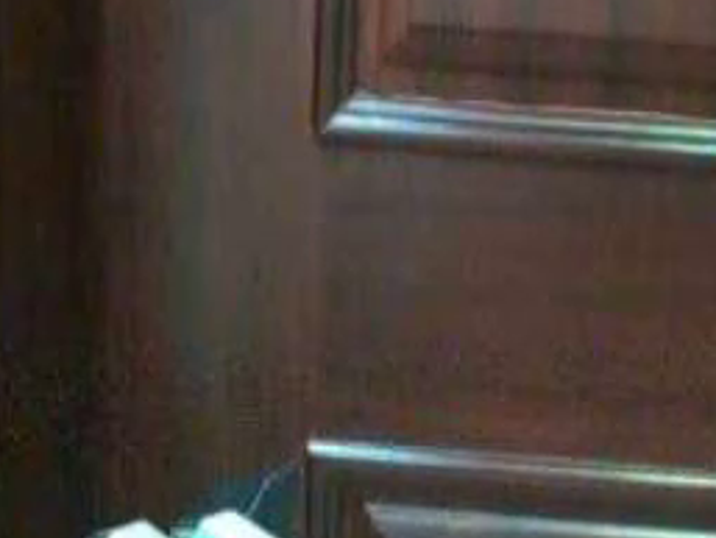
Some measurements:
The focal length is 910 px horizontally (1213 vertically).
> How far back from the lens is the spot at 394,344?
Roughly 17.3 inches
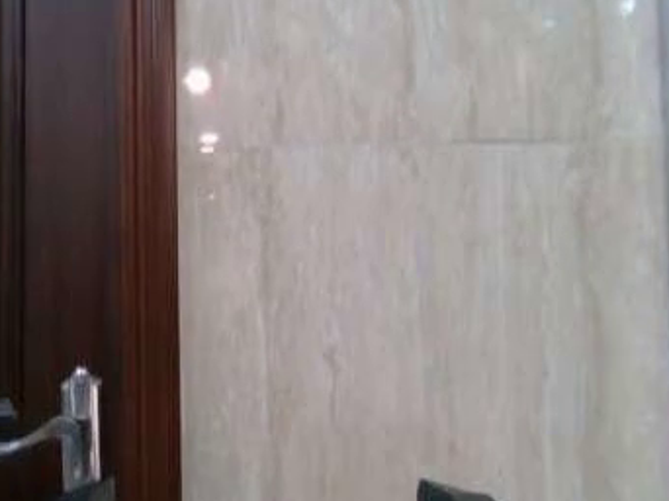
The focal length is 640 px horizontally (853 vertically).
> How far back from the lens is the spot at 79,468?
Roughly 24.1 inches
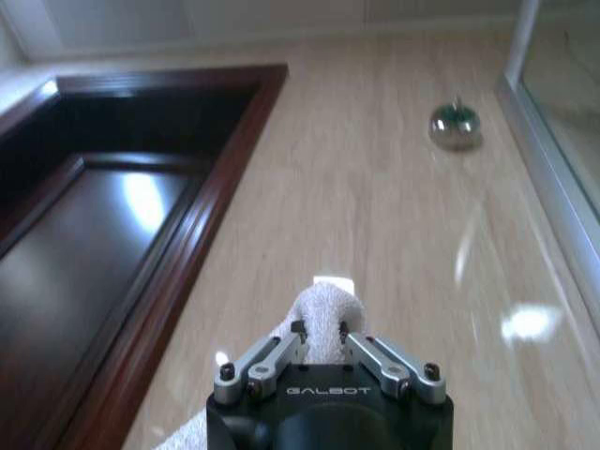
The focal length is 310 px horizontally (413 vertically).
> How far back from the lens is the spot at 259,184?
Roughly 21.0 inches
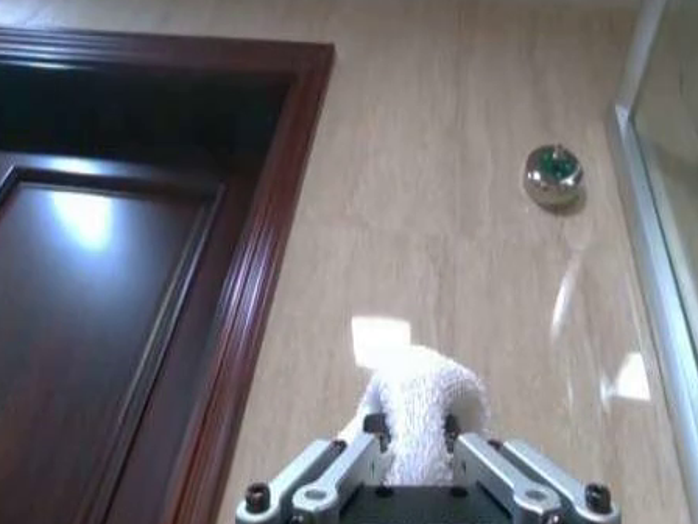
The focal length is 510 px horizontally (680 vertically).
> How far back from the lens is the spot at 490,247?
Roughly 26.6 inches
